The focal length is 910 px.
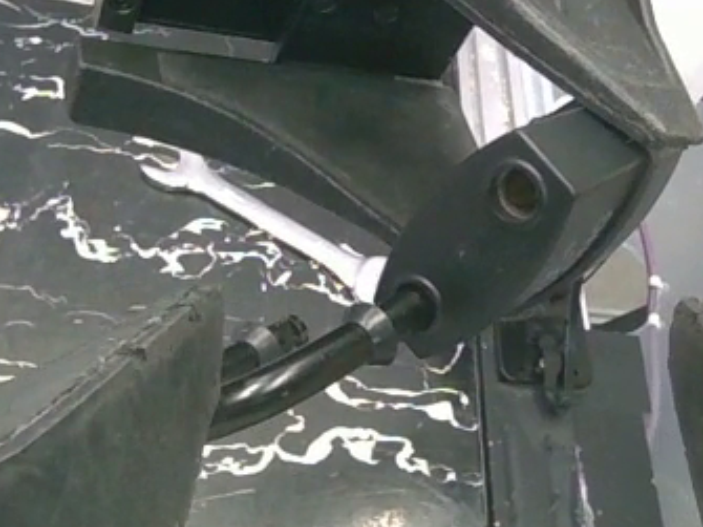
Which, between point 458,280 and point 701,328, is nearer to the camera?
point 701,328

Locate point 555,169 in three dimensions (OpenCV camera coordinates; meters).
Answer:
(0.035, -0.016, 0.150)

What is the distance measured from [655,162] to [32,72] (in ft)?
2.092

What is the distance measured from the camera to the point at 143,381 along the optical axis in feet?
0.391

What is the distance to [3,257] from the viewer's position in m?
0.624

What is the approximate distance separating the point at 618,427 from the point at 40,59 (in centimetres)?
51.8

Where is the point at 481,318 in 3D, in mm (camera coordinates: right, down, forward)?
(25, 10, 169)

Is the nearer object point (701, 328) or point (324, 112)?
point (701, 328)

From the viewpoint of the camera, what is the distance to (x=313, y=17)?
0.736ft

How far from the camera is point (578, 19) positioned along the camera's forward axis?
0.173m

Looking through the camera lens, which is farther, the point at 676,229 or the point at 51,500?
the point at 676,229

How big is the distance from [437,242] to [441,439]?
455mm

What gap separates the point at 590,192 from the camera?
152 millimetres

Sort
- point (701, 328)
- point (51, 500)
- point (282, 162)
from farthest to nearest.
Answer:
point (282, 162), point (701, 328), point (51, 500)

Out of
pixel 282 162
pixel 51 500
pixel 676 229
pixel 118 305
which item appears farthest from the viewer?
pixel 676 229

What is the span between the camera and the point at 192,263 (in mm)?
647

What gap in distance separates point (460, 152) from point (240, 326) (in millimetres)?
408

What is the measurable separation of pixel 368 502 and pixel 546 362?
16.3 cm

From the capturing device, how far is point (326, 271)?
0.661 meters

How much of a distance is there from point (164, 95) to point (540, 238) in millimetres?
102

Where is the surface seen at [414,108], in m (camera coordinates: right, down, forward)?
(0.017, -0.042, 0.240)

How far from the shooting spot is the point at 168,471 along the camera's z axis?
12.9 cm

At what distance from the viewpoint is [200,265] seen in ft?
2.121
